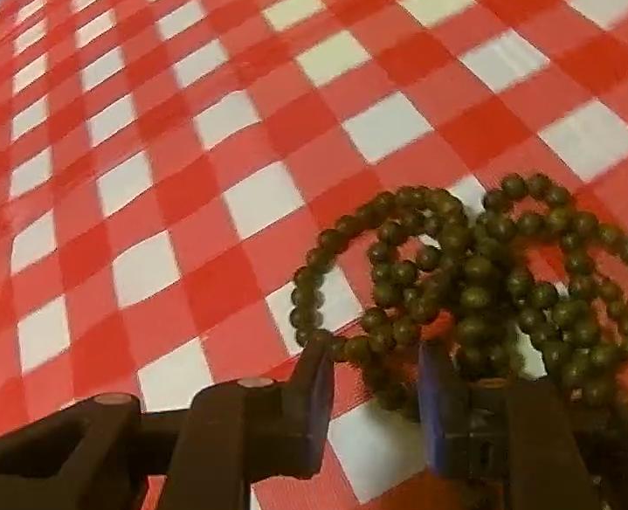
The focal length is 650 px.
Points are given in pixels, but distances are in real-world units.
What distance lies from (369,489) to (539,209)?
0.100 meters

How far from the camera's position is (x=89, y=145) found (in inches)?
12.31

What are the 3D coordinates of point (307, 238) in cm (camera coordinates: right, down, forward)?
(-0.2, -0.6, 22.7)

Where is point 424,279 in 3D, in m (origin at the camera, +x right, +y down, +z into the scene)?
(0.031, 0.007, 0.185)

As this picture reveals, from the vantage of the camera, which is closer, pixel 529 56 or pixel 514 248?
pixel 514 248

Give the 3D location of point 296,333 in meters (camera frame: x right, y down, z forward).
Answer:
(-0.006, 0.024, 0.200)

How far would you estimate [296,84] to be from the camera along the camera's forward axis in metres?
0.275

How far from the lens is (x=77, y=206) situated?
28.8 cm

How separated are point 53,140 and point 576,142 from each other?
10.42 inches

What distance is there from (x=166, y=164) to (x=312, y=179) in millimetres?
75

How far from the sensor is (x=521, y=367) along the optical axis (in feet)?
0.557

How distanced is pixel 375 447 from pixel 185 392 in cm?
6.9

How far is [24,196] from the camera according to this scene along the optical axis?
313mm

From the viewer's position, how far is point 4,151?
13.64 inches

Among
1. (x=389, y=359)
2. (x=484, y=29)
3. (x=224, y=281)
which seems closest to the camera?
(x=389, y=359)

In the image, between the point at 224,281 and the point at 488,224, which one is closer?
the point at 488,224

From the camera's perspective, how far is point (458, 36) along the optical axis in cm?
25.5

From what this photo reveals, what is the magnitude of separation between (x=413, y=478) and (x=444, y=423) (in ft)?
0.247

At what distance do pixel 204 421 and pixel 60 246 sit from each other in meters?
0.214

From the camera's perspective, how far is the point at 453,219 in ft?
0.619

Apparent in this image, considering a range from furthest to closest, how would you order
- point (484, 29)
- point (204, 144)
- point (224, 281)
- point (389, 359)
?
point (204, 144) > point (484, 29) > point (224, 281) > point (389, 359)

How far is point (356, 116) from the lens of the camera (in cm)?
25.1

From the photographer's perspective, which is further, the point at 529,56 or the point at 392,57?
the point at 392,57
